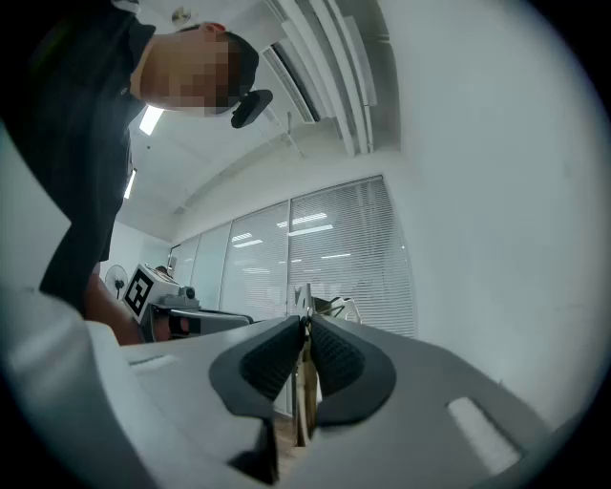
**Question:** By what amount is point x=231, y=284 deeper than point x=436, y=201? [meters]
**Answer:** 0.92 meters.

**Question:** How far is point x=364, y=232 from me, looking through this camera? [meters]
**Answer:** 1.17 meters.

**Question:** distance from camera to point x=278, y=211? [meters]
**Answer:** 1.66 meters.

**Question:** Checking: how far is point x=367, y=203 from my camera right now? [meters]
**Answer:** 1.22 meters.

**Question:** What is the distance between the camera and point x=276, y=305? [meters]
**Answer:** 1.34 meters.

